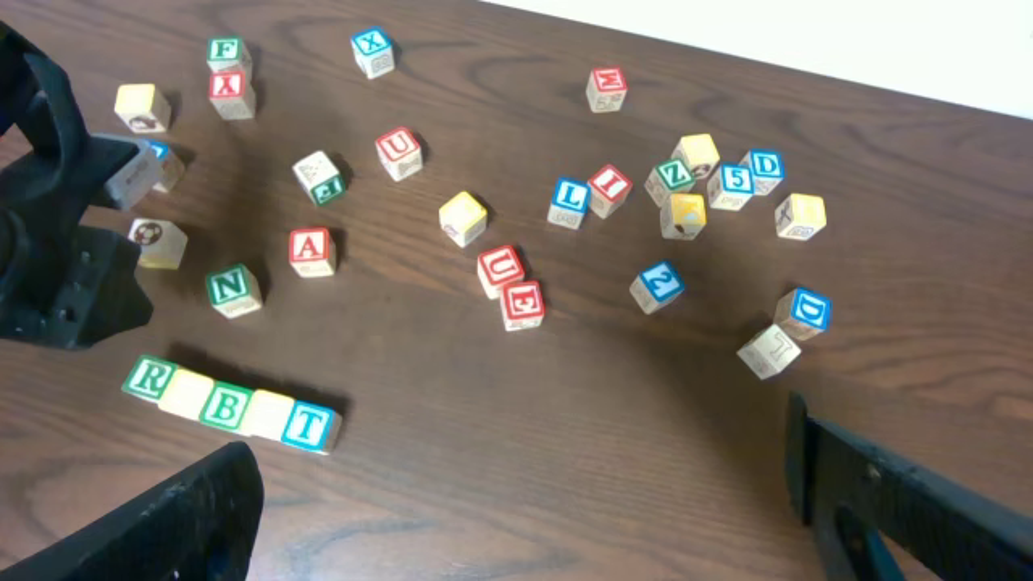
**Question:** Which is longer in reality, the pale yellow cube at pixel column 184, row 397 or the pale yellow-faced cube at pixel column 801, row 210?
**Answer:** pale yellow-faced cube

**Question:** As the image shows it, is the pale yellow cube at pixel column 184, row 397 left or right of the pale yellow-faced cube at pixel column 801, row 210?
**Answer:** left

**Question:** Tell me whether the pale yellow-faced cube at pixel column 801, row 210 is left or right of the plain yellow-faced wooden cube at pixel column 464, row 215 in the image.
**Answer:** right

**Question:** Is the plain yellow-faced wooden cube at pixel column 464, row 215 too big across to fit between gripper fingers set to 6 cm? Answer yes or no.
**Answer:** No

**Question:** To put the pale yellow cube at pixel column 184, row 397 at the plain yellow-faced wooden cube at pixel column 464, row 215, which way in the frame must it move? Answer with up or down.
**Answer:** up

